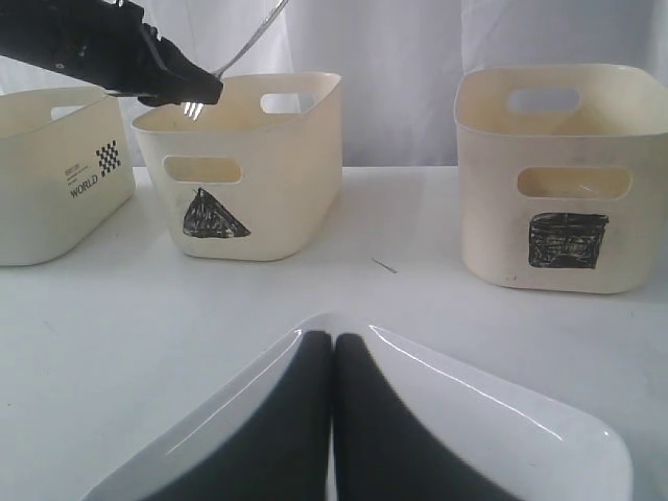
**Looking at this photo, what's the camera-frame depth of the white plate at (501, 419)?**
I'd estimate 34.3 cm.

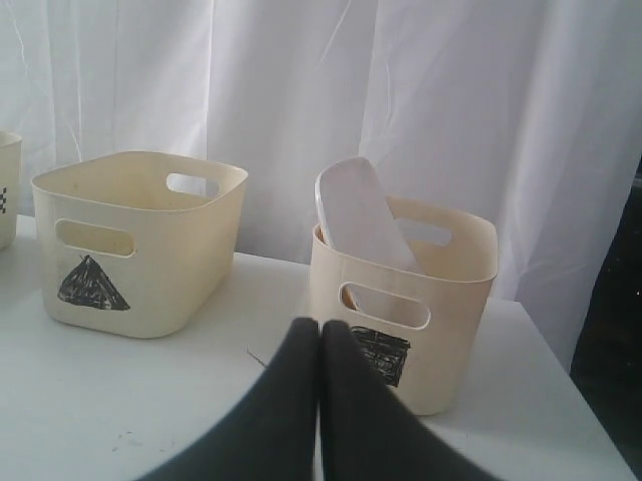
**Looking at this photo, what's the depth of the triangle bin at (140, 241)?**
I'd estimate 46.9 cm.

